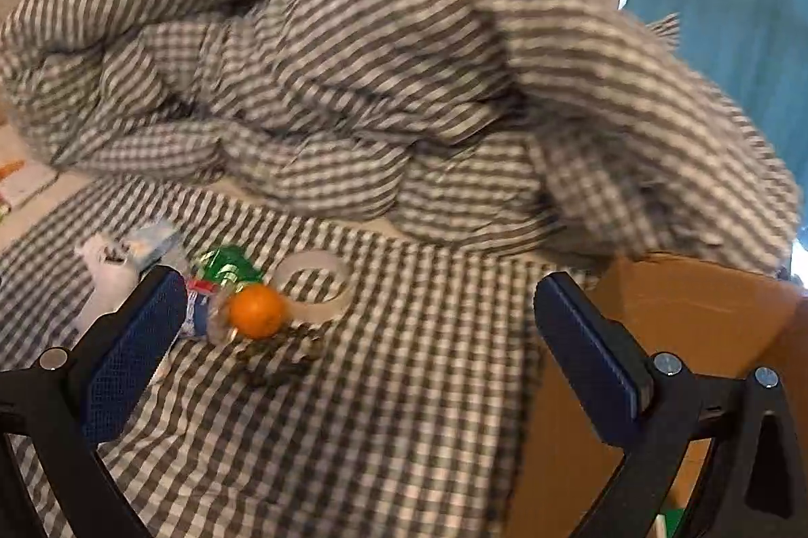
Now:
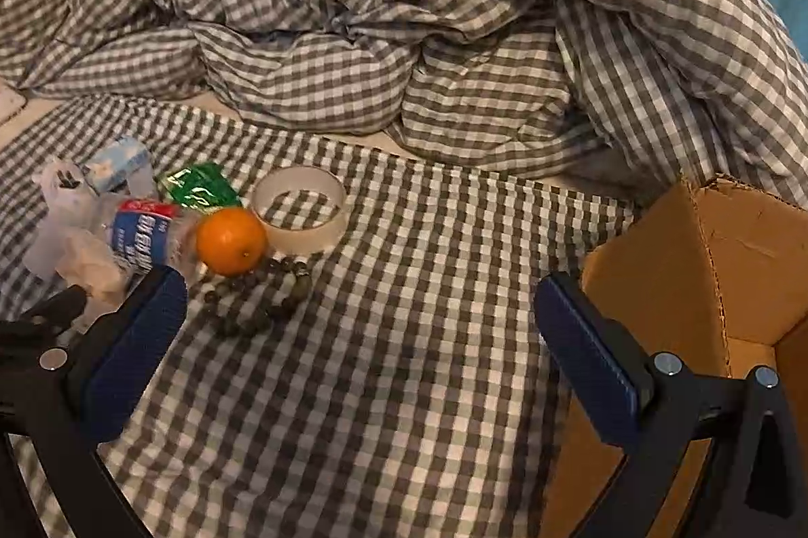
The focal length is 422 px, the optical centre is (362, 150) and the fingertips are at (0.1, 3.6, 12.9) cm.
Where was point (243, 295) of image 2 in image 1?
[268, 355]
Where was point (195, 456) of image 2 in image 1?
[232, 480]
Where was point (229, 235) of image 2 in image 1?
[255, 305]
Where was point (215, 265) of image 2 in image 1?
[244, 329]
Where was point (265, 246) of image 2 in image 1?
[284, 316]
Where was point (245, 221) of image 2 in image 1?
[267, 294]
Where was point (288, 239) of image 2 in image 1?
[303, 310]
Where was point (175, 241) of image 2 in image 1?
[212, 312]
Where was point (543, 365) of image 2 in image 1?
[514, 407]
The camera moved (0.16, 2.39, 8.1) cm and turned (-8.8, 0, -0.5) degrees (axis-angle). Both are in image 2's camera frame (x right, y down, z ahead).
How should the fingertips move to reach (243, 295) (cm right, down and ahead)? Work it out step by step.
In image 1: (268, 355)
Lens distortion: too large to triangulate
Depth ≈ 30.0 cm
Right of the camera ≈ -9.2 cm
Down from the camera ≈ 11.2 cm
Offset = (right, down, depth) − fingertips = (-9.2, 11.2, 30.0) − (0.1, 3.6, 12.9) = (-9.3, 7.6, 17.1) cm
If I closed now, would that point be between the fingertips? no
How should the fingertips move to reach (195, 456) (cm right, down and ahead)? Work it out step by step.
In image 1: (232, 480)
Lens distortion: too large to triangulate
Depth ≈ 19.6 cm
Right of the camera ≈ -10.5 cm
Down from the camera ≈ 19.3 cm
Offset = (right, down, depth) − fingertips = (-10.5, 19.3, 19.6) − (0.1, 3.6, 12.9) = (-10.6, 15.7, 6.7) cm
If I closed now, would that point be between the fingertips? no
